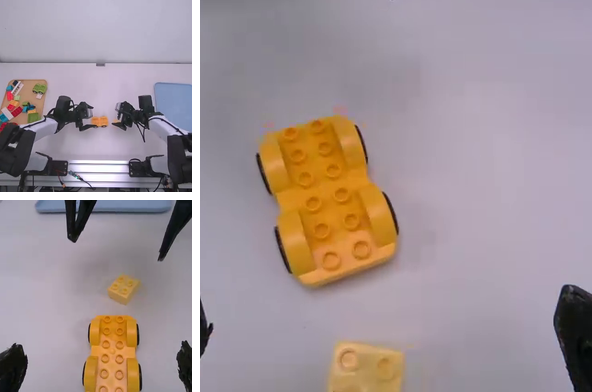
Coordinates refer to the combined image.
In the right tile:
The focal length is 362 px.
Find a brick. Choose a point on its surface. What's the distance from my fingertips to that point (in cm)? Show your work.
Where the fingertips would meet: at (380, 307), depth ≈ 9.5 cm
Brick: at (366, 369), depth ≈ 15.5 cm
Forward = object depth - fingertip depth = 15.5 - 9.5 = 6.0 cm
Right of the fingertips ≈ -0.6 cm
Down from the fingertips ≈ 4.9 cm
Distance = √(forward² + right² + down²) = √(6.0² + (-0.6)² + 4.9²) = 7.8 cm
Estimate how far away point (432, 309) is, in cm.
18.7
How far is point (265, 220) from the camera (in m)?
0.209
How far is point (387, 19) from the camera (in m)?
0.296
